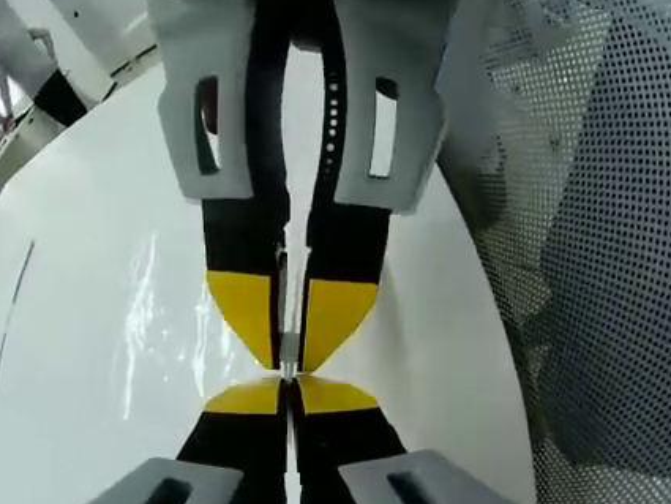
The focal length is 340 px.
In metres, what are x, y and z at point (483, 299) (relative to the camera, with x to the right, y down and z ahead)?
(0.085, 0.028, 0.177)

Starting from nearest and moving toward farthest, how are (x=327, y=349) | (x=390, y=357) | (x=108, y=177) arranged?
(x=327, y=349) → (x=390, y=357) → (x=108, y=177)

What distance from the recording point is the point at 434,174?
228 millimetres

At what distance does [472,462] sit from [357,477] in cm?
11.9

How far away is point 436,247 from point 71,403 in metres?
0.33

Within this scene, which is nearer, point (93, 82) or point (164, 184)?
point (164, 184)

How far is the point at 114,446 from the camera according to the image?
0.608 feet

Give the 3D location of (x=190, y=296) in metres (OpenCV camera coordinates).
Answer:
(-0.111, 0.036, 0.239)

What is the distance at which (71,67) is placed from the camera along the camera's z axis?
101.58 inches

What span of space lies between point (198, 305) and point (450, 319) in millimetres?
175

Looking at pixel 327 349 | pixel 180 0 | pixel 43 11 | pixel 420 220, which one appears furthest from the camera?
pixel 43 11

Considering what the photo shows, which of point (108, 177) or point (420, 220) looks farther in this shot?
point (108, 177)

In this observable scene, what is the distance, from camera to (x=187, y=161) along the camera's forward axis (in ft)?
0.30

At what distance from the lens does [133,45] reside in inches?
130.85

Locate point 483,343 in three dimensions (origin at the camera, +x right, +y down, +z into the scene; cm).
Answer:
(8.2, 5.1, 16.6)

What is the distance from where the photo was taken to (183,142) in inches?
3.50

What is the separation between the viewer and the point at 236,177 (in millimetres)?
95

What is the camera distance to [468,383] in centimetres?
15.8

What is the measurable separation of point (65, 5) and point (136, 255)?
518.3 centimetres

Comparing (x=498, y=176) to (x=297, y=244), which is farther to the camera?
(x=297, y=244)

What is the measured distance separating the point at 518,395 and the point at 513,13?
0.21 metres

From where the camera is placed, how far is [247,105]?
8.5 centimetres

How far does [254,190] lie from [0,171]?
123.57 inches
